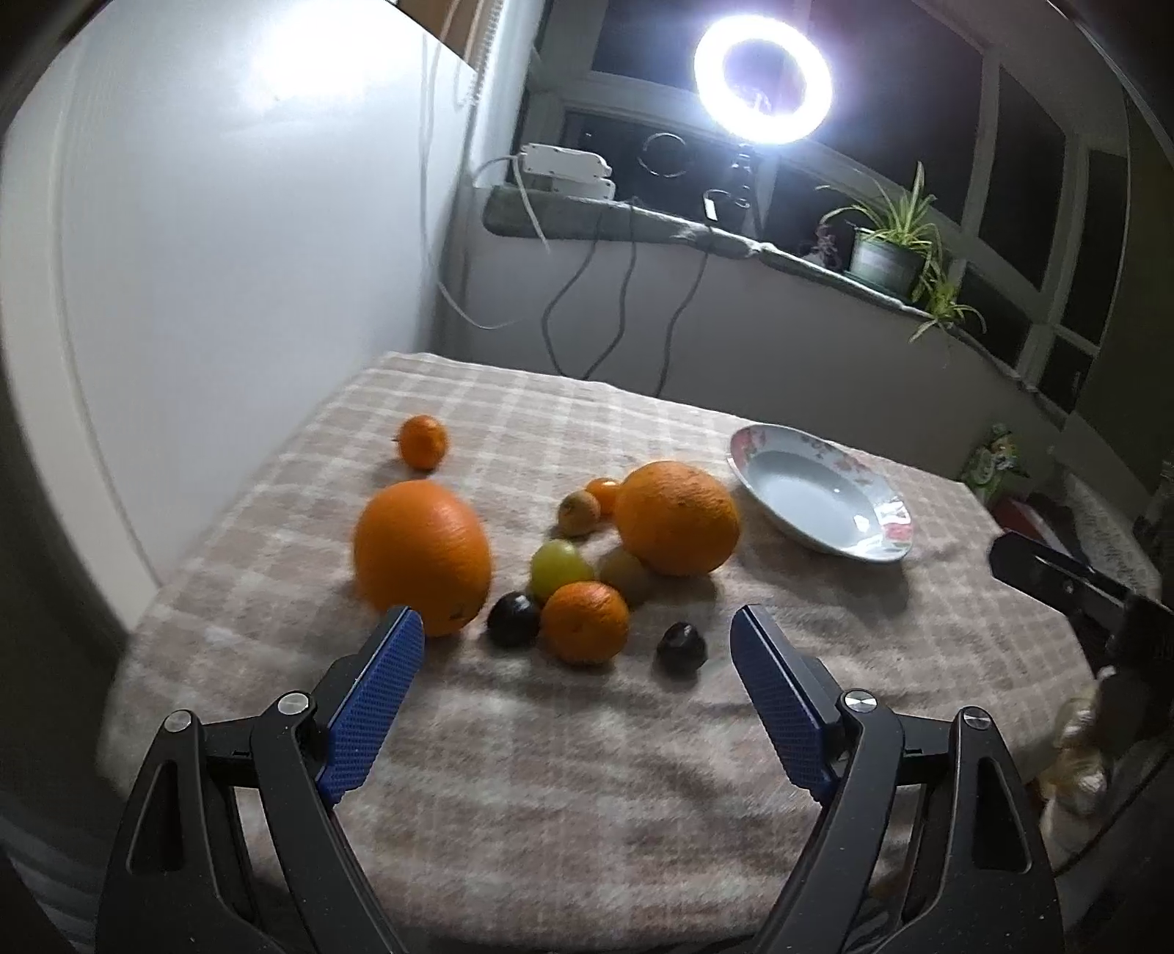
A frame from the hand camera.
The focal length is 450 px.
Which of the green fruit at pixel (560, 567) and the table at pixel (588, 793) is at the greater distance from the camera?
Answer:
Farther: the green fruit
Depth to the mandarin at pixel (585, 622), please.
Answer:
Close to 191 mm.
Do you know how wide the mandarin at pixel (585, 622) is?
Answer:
39 mm or so.
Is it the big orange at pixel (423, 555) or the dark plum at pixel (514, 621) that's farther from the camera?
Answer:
The dark plum is deeper.
